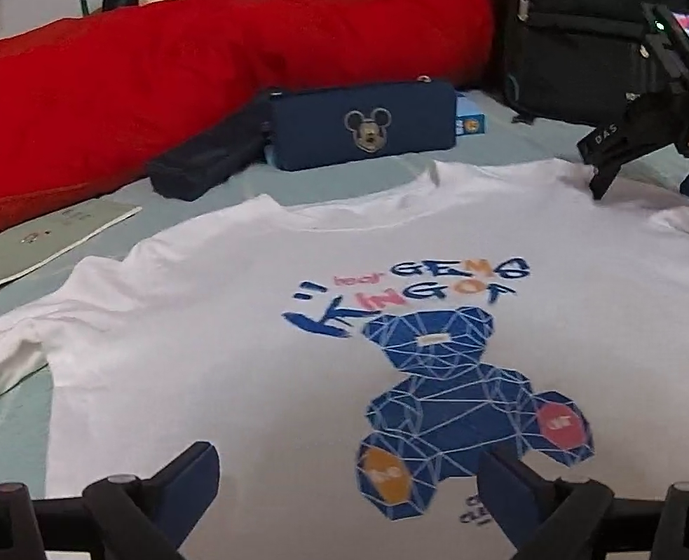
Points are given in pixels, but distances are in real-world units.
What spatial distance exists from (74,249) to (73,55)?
36.6cm

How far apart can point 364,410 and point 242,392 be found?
61 millimetres

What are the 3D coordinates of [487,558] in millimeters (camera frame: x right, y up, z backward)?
(51, -97, -161)

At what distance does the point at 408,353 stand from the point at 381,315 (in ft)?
0.111

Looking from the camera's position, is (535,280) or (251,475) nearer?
(251,475)

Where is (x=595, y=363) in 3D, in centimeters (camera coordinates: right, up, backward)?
(12.4, -3.9, -23.5)

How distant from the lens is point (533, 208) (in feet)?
1.254

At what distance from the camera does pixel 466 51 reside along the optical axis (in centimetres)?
70.3

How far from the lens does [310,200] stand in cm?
46.5

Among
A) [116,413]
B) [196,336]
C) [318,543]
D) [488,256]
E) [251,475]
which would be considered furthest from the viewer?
[488,256]

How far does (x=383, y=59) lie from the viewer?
0.664 m

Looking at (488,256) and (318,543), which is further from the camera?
(488,256)

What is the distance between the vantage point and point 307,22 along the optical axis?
64.2cm

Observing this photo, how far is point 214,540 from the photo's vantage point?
6.96 inches

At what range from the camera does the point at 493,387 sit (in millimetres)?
232

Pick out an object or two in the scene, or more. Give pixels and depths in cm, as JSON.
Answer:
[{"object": "red quilt", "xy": [74, 123], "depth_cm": 56.1}, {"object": "booklet", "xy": [46, 242], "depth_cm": 47.2}, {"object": "black case", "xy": [207, 165], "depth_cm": 51.8}, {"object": "navy pouch", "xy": [362, 127], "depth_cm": 53.1}, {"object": "white long-sleeved shirt", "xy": [425, 291], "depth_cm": 30.2}]

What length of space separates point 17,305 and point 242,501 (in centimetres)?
29.7

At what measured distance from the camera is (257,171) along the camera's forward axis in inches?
21.58
